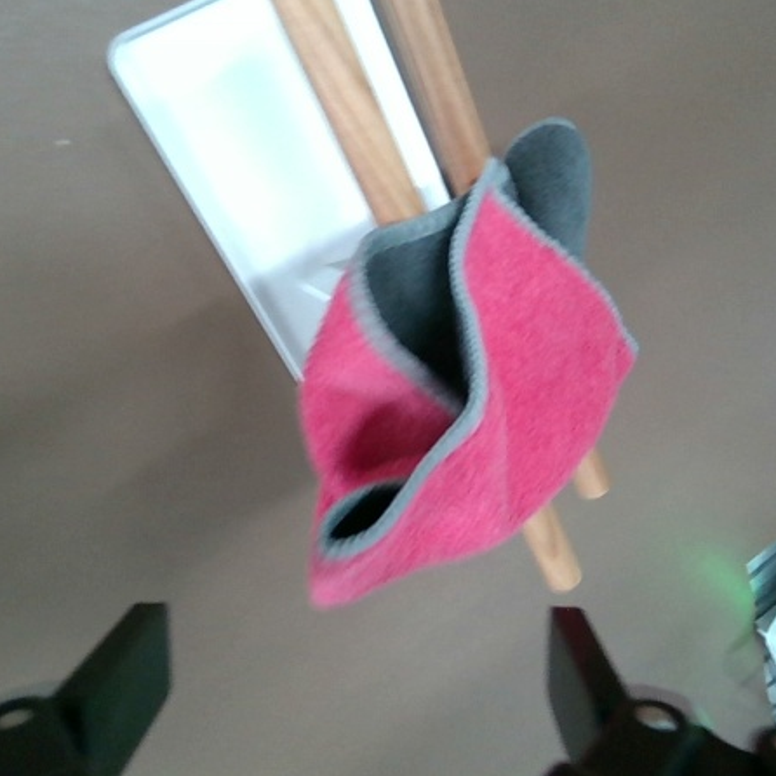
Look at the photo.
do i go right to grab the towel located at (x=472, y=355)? Yes.
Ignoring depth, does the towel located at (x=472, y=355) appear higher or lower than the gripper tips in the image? Higher.
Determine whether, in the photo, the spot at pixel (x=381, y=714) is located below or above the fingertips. Below.
